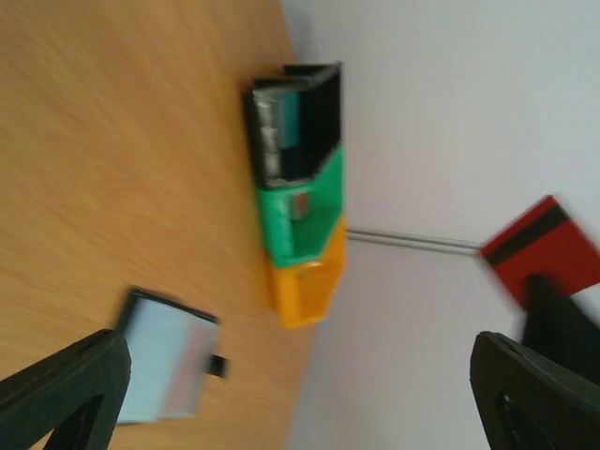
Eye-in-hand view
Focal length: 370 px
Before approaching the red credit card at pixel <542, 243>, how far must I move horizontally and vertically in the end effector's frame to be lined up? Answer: 150 millimeters right and 39 millimeters down.
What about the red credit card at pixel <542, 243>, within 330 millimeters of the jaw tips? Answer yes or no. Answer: Yes.
